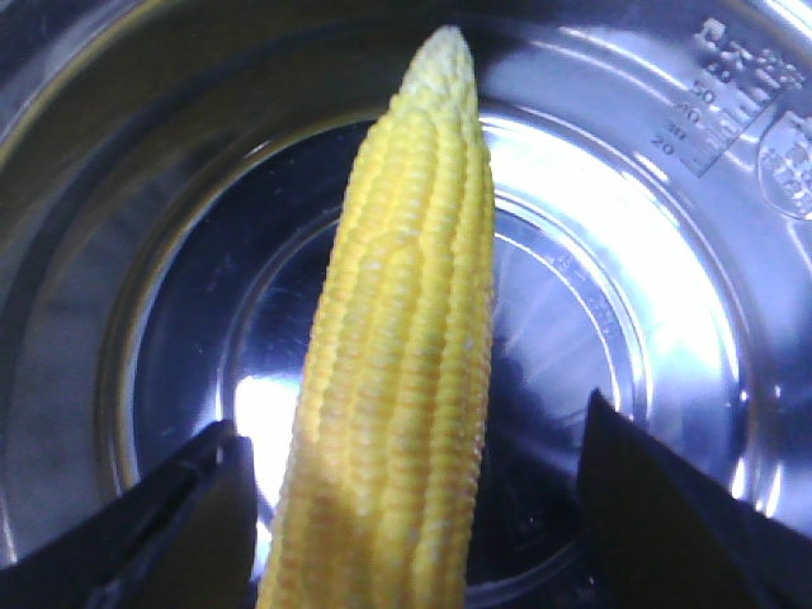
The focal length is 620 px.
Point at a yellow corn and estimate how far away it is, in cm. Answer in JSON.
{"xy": [406, 344], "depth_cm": 12.6}
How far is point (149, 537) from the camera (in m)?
0.077
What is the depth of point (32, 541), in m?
0.151
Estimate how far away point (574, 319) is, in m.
0.193
